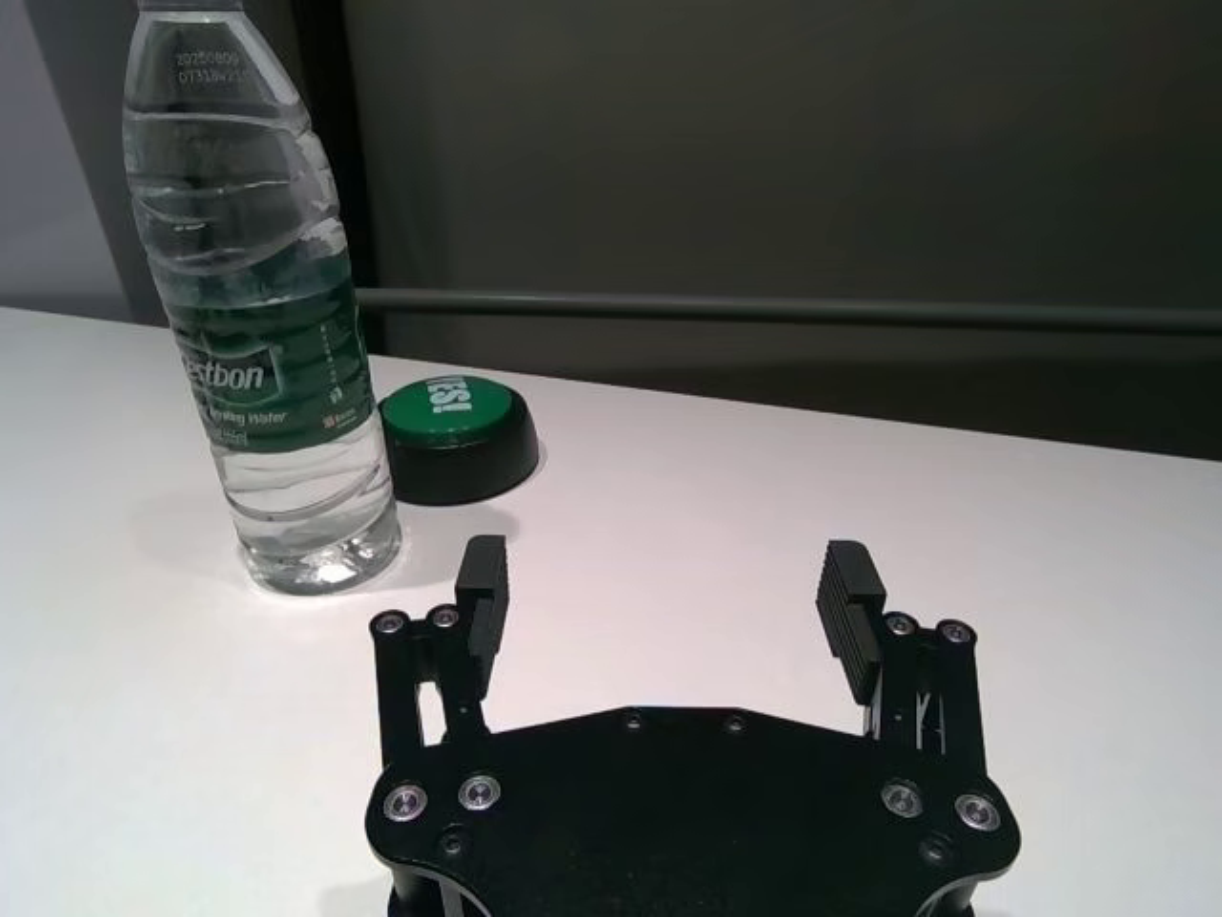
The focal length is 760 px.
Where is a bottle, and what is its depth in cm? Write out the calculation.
Pixel: (231, 182)
Edge pixels: (166, 310), (348, 272)
Size in pixels = √((348 − 166)² + (310 − 272)²) = 186 px
Real size ≈ 5.6 cm
Distance = focal length × real size / size in pixels = 760 × 5.6 / 186 = 22.9 cm
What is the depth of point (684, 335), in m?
0.926
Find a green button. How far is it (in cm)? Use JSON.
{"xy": [447, 409], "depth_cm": 35.2}
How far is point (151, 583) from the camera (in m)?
0.296
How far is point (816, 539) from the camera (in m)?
0.322
